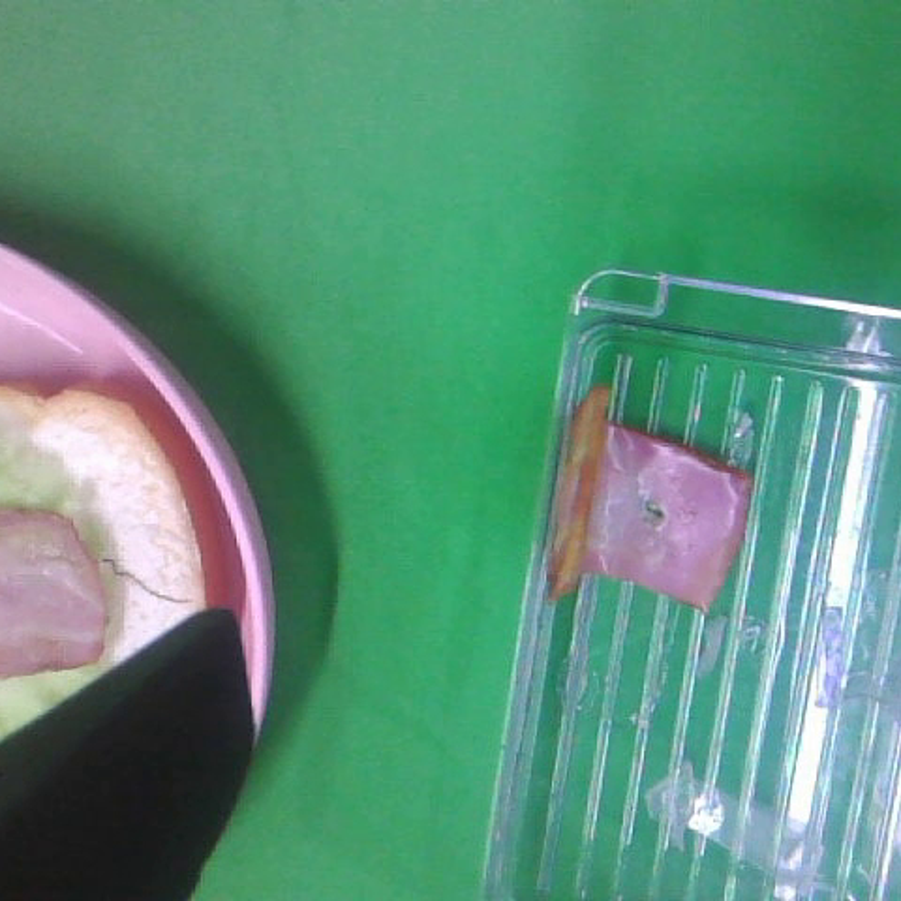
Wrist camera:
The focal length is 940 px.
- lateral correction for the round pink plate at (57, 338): left
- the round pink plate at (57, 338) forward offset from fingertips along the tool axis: 0.137m
